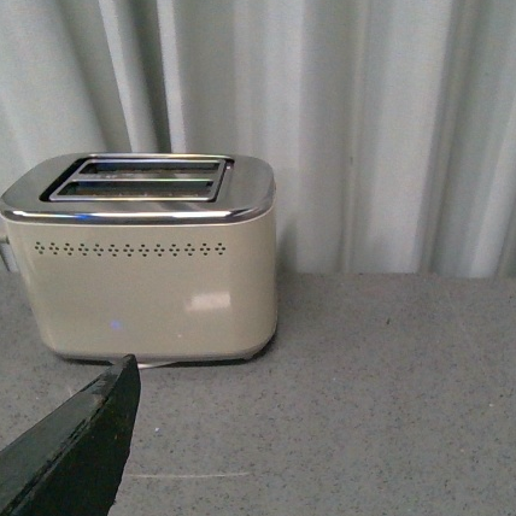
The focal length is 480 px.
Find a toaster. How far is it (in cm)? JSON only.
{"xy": [146, 251], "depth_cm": 42.1}
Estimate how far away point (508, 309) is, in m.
0.599
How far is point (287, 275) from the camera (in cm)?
66.6
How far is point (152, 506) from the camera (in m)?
0.369
